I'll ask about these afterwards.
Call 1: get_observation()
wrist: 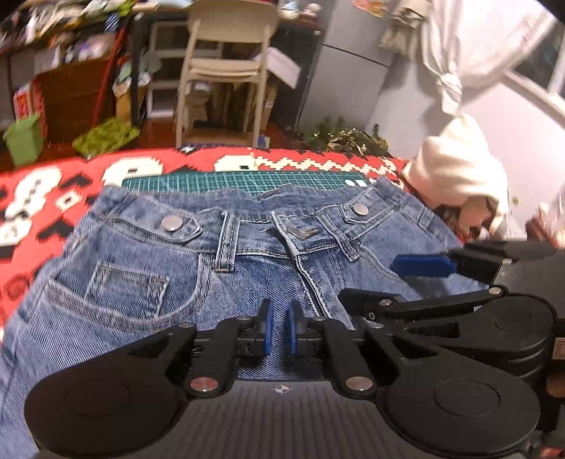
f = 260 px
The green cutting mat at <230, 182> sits 27 centimetres from the camera.
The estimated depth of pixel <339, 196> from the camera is 28 centimetres.
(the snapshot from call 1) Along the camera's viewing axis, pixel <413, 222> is 27 centimetres out.
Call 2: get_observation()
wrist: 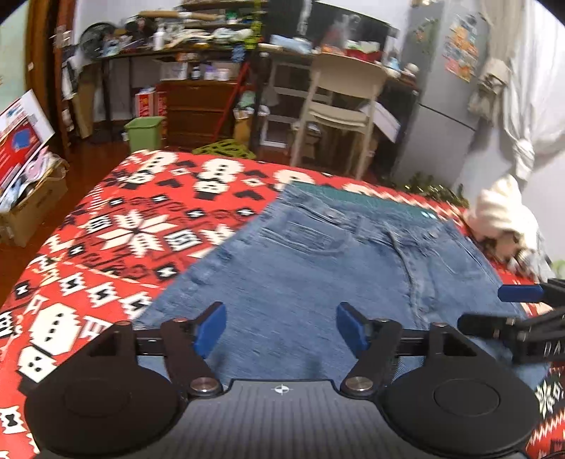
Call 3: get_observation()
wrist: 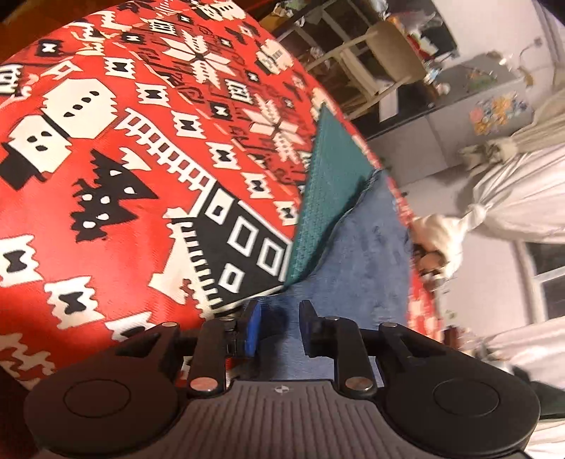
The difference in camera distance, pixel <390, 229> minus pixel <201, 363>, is 33 centimetres.
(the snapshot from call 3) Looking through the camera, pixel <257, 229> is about 24 centimetres away.
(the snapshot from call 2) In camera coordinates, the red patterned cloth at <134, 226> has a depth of 30 centimetres.
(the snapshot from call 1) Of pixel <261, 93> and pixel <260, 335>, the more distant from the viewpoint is pixel <261, 93>.
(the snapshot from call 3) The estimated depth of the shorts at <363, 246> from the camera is 32 centimetres.
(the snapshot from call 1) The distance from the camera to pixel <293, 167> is 32 centimetres.
